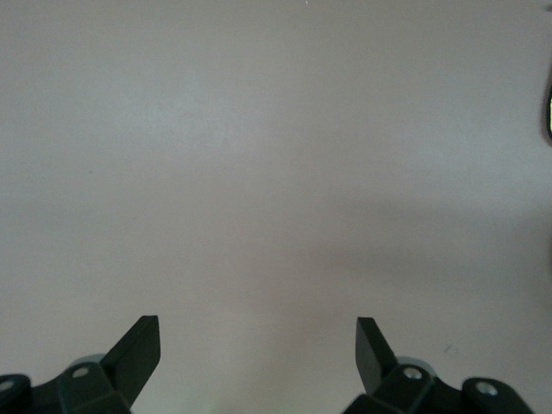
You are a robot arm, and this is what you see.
Work out how far the point at (238, 400) is from the camera's viewpoint. In millimeters, please. Digits only. 677
In terms of depth, which comes first from the camera: the point at (470, 168) or the point at (152, 323)? point at (152, 323)
Tell me the distance from the viewpoint to the point at (228, 347). In millimeters, please. Digits only. 660
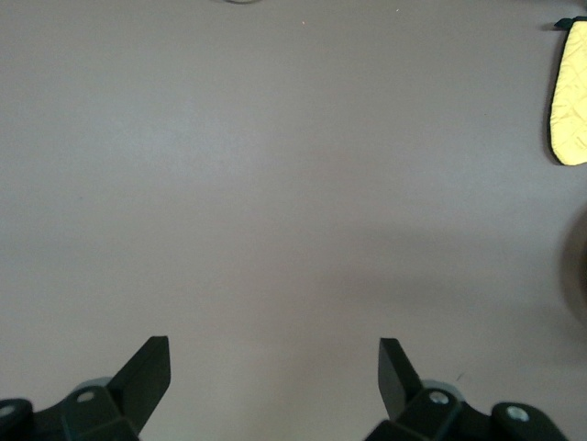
Work out how far the point at (304, 283) is from the camera's viewpoint. In millimeters, please. Digits only. 635
Tell me the distance from the viewpoint to the point at (283, 342). In millimeters, please. Digits only. 648
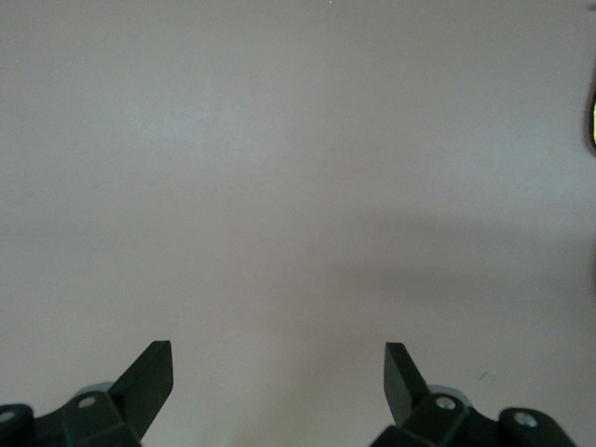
Work out how far the point at (581, 355) is from the camera's viewpoint. In millimeters, please. Digits only. 629
Tell me the distance from the viewpoint to the point at (212, 198). In millimeters, please. Digits only. 613
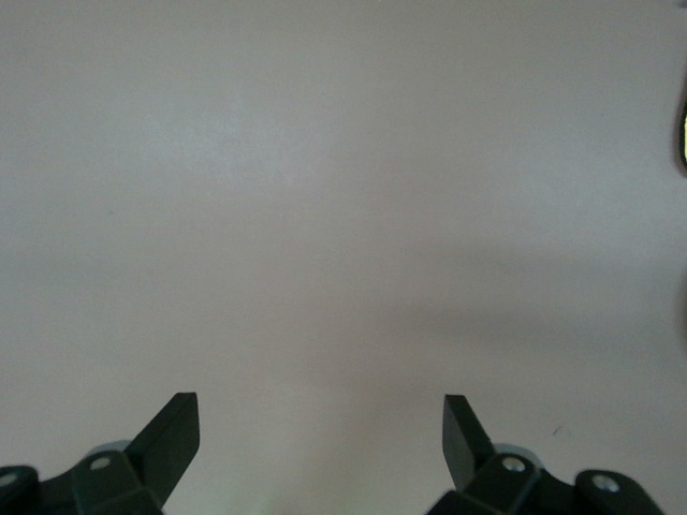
Work out how far the point at (115, 417) is from the camera's viewpoint. In millimeters, please. Digits only. 669
Tell me the distance from the viewpoint to the point at (119, 113). In millimeters, please. Digits only. 593
